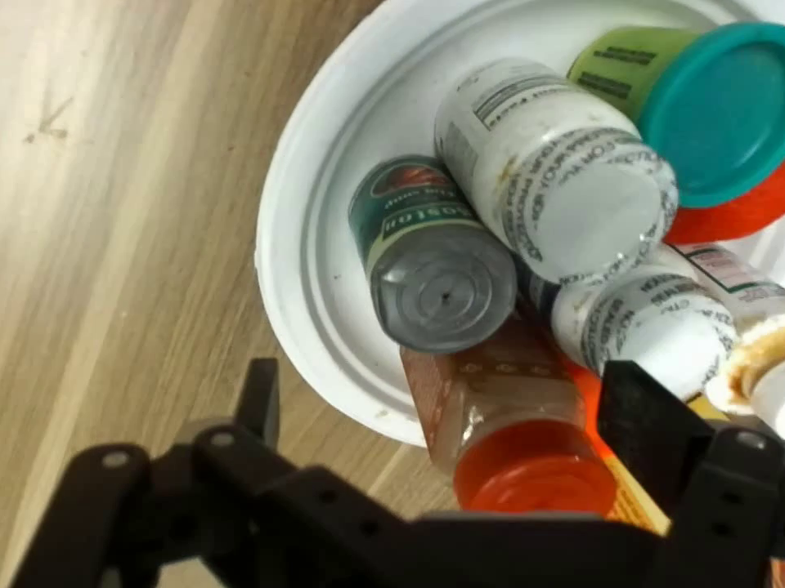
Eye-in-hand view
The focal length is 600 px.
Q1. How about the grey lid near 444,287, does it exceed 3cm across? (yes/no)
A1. yes

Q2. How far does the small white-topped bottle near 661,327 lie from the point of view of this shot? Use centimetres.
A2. 16.7cm

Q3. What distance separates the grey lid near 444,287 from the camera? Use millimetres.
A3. 173mm

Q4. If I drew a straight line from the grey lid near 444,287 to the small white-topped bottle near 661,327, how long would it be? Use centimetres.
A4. 6.0cm

